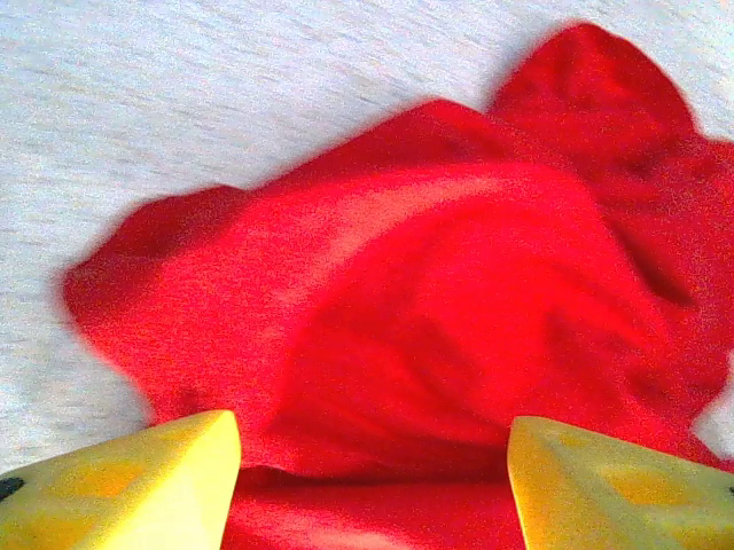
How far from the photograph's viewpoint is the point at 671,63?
1.006ft

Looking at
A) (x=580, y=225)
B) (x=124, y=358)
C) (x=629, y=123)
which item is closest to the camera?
(x=124, y=358)

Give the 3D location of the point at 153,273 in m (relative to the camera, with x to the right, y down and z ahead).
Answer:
(-0.065, 0.000, 0.136)

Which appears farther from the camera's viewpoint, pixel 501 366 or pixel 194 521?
pixel 501 366

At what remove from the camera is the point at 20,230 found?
0.179 metres

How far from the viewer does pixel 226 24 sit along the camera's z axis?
0.215 m

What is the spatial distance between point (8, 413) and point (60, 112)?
12.4 cm

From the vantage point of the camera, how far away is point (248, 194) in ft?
0.482

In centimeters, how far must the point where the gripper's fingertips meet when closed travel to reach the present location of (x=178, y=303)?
7.9

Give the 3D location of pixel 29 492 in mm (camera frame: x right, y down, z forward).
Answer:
(-47, 30, 62)

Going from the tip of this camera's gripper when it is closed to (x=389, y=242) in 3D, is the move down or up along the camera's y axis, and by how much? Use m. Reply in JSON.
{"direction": "up", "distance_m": 0.046}

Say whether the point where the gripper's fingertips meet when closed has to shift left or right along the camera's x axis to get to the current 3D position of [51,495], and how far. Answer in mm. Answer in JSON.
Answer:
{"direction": "left", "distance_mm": 45}

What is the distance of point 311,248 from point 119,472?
90 millimetres

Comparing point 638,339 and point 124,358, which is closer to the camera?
point 124,358

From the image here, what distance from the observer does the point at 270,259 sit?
0.144 meters

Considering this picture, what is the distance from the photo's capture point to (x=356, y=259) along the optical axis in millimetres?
157

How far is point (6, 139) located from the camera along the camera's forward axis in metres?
0.182

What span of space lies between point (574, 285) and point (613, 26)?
0.731 feet

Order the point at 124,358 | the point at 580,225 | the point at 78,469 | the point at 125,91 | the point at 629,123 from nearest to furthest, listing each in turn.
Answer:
1. the point at 78,469
2. the point at 124,358
3. the point at 580,225
4. the point at 125,91
5. the point at 629,123

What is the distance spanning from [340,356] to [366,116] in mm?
129

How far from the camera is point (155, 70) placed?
0.203 meters

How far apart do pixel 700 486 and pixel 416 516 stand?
121mm

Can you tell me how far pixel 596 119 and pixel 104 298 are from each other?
0.273 meters

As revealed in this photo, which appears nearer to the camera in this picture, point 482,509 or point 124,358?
point 124,358

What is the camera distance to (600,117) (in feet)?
0.874

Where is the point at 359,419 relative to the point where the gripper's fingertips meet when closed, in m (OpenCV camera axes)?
(-0.004, 0.024, 0.084)

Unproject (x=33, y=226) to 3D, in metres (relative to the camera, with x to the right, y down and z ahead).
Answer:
(-0.136, -0.020, 0.181)
